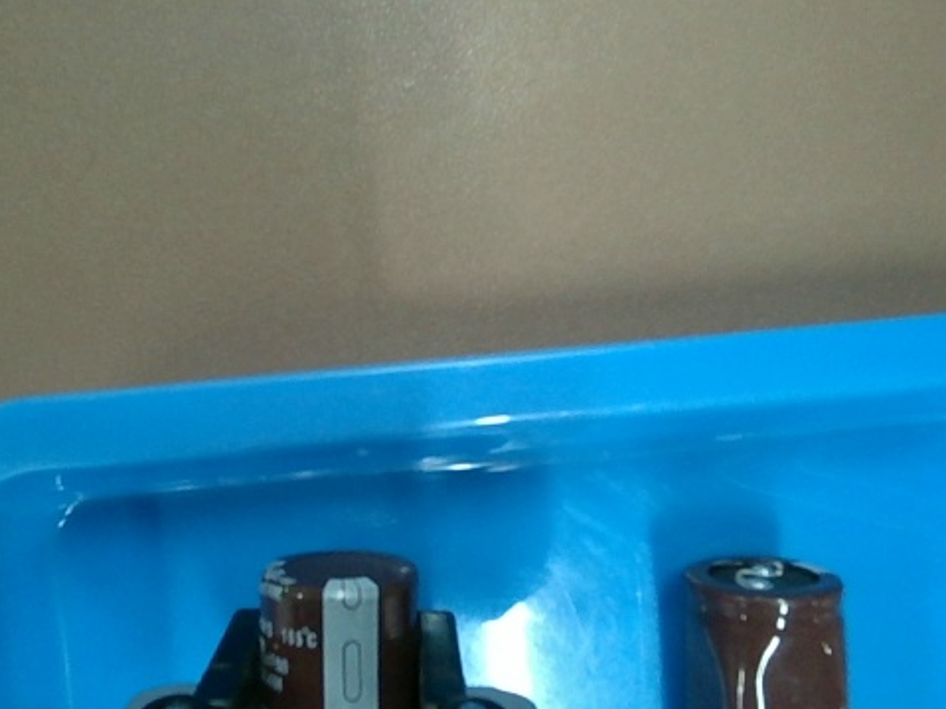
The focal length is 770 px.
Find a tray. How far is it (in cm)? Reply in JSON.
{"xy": [64, 553], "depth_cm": 16.7}
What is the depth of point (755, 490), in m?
0.170
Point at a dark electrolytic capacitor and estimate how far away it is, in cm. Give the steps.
Position in the image: (336, 609)
Opposite edges: (263, 698), (415, 698)
Size in pixels = 415 - 263 = 152 px
Real size ≈ 2.6 cm
Depth = focal length · real size / size in pixels = 770 · 2.6 / 152 = 13.2 cm
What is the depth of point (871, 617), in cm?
17.2
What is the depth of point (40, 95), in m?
0.166
